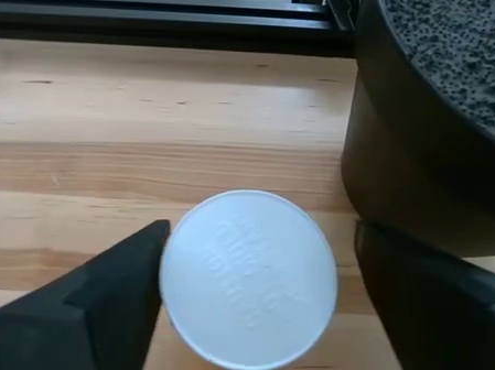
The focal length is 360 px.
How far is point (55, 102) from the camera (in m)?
0.20
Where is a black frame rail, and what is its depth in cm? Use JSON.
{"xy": [95, 18], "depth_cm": 20.6}
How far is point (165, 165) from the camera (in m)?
0.18
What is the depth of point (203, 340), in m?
0.08
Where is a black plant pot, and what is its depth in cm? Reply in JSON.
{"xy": [470, 139], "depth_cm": 7.9}
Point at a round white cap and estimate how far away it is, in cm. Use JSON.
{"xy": [250, 276], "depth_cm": 9.1}
